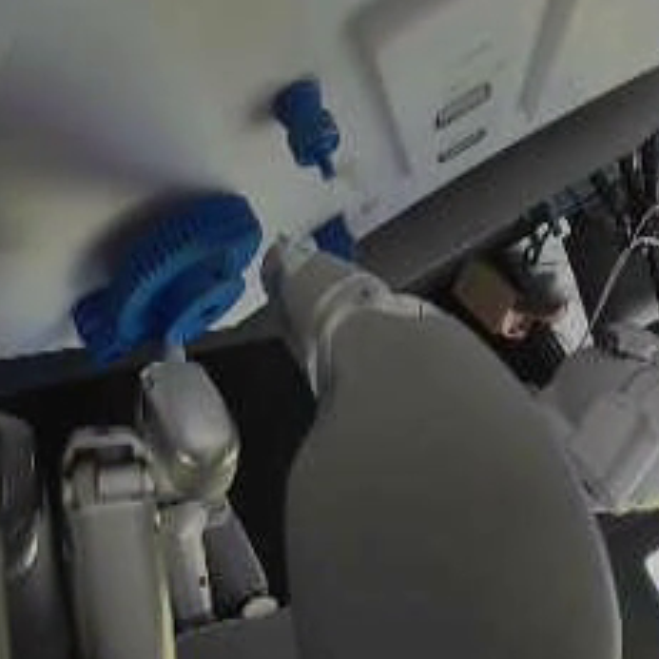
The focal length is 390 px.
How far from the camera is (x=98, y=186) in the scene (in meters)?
0.085

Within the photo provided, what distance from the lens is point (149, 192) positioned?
4.00 inches

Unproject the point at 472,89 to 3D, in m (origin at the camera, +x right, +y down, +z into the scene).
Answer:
(0.053, -0.071, 0.128)

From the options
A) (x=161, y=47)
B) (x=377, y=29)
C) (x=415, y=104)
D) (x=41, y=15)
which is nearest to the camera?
(x=41, y=15)

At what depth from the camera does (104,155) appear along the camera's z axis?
78 millimetres

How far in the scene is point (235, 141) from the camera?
0.103 meters

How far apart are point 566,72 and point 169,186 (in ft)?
0.556

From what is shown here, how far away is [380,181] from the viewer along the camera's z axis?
18.6 cm

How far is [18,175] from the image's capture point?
6.4 centimetres

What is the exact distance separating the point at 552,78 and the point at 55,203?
19.3 centimetres

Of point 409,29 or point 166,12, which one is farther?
point 409,29

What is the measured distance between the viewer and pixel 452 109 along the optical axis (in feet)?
0.447

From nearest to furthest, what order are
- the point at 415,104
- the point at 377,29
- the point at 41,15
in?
the point at 41,15
the point at 377,29
the point at 415,104

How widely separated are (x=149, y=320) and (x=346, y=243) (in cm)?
10.7

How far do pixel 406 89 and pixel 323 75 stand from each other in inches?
1.15

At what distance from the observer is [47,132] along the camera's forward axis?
0.201 ft

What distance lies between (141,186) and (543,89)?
6.91 inches

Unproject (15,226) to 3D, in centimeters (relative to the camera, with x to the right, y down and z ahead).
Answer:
(-7.8, -2.4, 7.5)

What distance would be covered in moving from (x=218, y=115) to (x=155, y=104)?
0.74 inches

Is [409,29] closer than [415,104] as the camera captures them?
Yes

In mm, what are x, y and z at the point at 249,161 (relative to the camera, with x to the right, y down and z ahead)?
(-24, -43, 117)

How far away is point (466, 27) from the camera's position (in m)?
0.093
